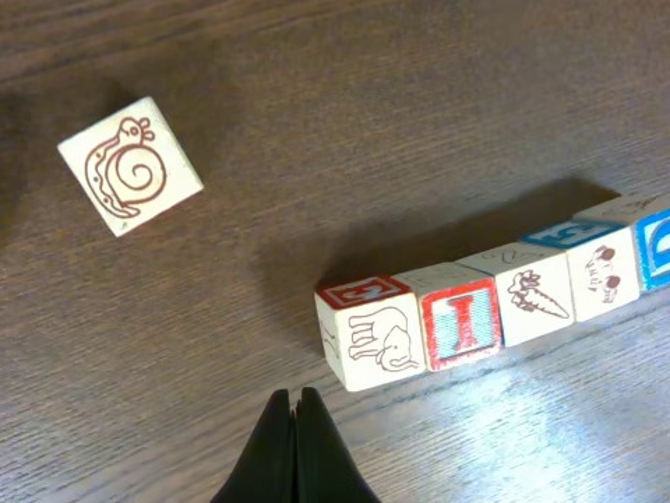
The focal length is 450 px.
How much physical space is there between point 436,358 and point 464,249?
54 millimetres

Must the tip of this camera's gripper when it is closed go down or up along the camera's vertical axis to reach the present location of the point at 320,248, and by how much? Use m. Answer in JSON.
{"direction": "up", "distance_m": 0.035}

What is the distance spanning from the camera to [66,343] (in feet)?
0.513

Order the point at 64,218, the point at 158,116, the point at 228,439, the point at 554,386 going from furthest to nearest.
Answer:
the point at 554,386, the point at 228,439, the point at 64,218, the point at 158,116

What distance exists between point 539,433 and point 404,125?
6.31 inches

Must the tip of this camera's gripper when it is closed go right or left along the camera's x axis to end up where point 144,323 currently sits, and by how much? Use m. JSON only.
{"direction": "left", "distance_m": 0.062}

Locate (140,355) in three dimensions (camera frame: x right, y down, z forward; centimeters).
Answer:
(-7.3, 3.9, 16.4)

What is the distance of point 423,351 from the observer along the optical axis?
164 millimetres

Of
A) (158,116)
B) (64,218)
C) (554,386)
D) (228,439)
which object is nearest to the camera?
(158,116)

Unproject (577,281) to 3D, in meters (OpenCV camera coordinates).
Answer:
(0.091, 0.011, 0.178)

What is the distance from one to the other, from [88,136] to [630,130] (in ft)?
0.726

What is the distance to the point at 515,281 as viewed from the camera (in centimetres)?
17.0

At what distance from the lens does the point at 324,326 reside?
0.571 feet

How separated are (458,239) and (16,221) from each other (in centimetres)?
16.8

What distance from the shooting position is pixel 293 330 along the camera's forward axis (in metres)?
0.181

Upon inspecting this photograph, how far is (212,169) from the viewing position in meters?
0.162

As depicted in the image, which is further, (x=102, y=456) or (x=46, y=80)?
(x=102, y=456)

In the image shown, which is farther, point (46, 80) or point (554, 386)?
point (554, 386)

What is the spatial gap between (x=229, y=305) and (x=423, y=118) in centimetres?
10.6

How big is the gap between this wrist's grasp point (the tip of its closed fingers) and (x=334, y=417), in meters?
0.104

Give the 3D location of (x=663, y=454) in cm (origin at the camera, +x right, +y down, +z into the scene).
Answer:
(17.2, 10.7, 25.0)

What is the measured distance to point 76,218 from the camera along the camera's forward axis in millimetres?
151

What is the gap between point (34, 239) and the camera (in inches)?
5.84

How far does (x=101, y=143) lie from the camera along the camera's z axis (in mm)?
123

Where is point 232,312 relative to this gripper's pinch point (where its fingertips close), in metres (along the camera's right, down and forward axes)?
(-0.031, -0.011, 0.077)

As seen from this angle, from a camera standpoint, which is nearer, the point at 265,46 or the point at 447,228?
the point at 265,46

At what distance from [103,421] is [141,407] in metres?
0.015
